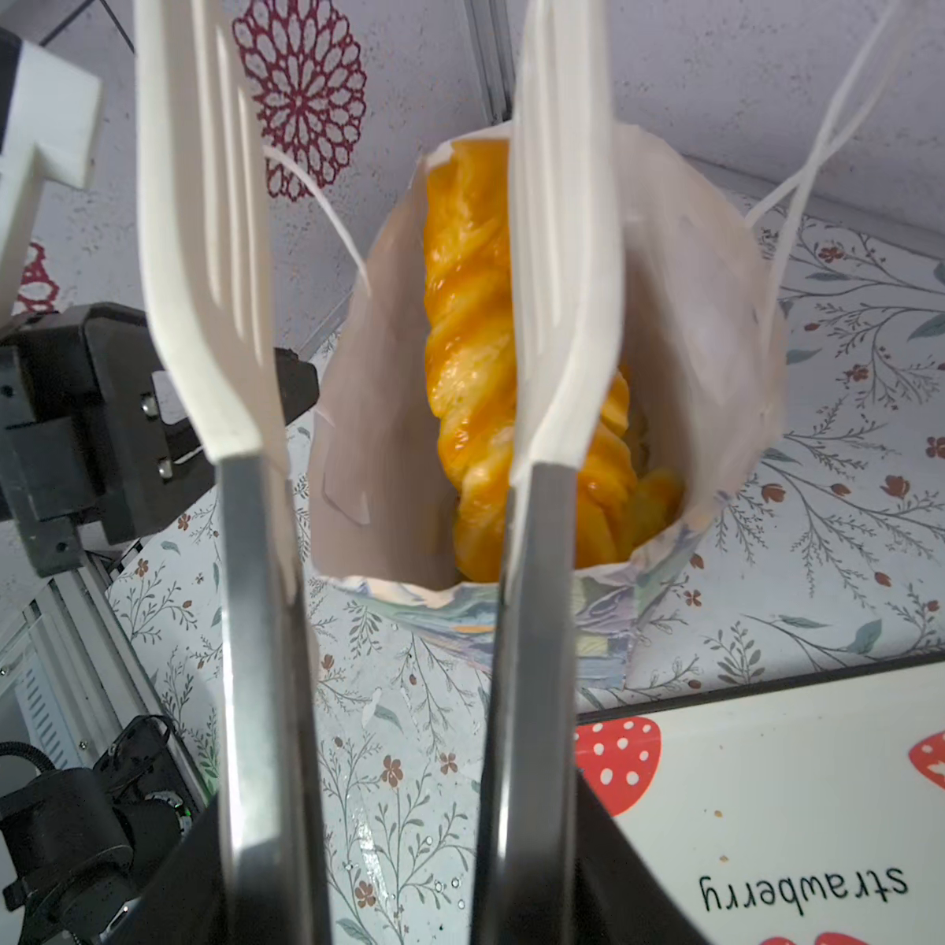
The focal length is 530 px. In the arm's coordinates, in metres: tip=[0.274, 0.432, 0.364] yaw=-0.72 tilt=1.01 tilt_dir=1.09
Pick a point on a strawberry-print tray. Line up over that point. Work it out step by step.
Strawberry-print tray: at (923, 802)
Where the gripper would land: (399, 761)
Error right in the image ≈ 0.192 m
Error up in the image ≈ -0.022 m
Image right, in the arm's axes = (cos(yaw), sin(yaw)) = (cos(-0.72), sin(-0.72)) = (0.752, -0.659)
Image up, in the arm's axes = (-sin(yaw), cos(yaw)) = (0.659, 0.752)
Move = error right · image right + error up · image up = 0.192 · (0.752, -0.659) + (-0.022) · (0.659, 0.752) = (0.130, -0.143) m
Goal = tip + move = (0.274, 0.432) + (0.130, -0.143) = (0.404, 0.289) m
Distance to move = √(0.130² + (-0.143)²) = 0.193 m
Lined up before moving (within 0.02 m)? 0.193 ≥ 0.02, so no
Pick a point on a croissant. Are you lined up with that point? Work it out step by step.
Croissant: at (466, 238)
Where the gripper would land: (399, 761)
Error right in the image ≈ 0.006 m
Error up in the image ≈ 0.206 m
Image right, in the arm's axes = (cos(yaw), sin(yaw)) = (cos(-0.72), sin(-0.72)) = (0.752, -0.659)
Image up, in the arm's axes = (-sin(yaw), cos(yaw)) = (0.659, 0.752)
Move = error right · image right + error up · image up = 0.006 · (0.752, -0.659) + 0.206 · (0.659, 0.752) = (0.140, 0.151) m
Goal = tip + move = (0.274, 0.432) + (0.140, 0.151) = (0.414, 0.583) m
Distance to move = √(0.140² + 0.151²) = 0.206 m
Lined up (within 0.02 m)? 0.206 ≥ 0.02, so no
